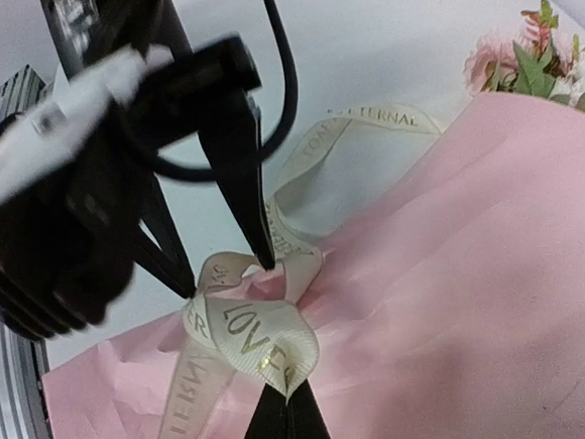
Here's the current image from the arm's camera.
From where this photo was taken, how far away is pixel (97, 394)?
18.4 cm
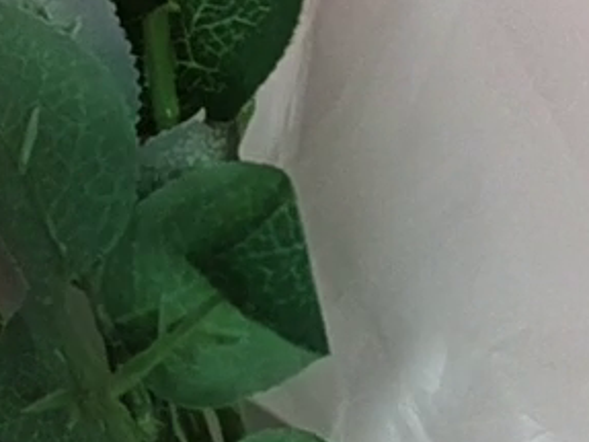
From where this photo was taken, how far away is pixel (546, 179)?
12.4 cm
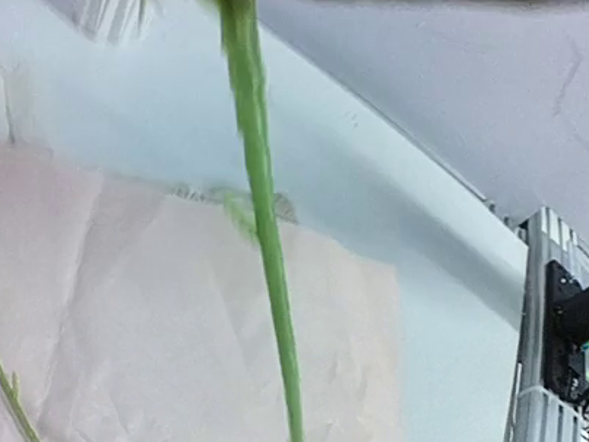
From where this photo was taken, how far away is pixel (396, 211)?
51.0 cm
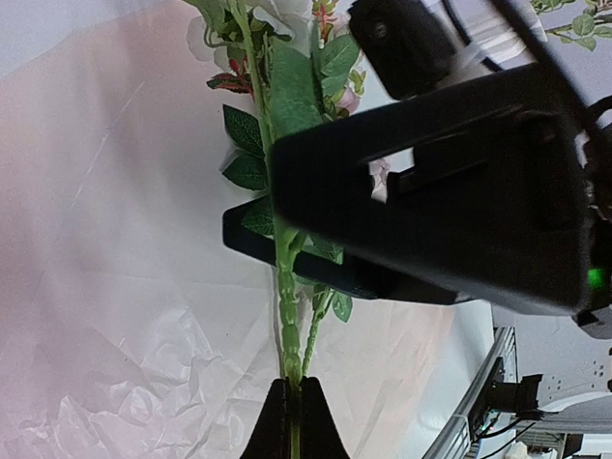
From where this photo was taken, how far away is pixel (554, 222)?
6.4 cm
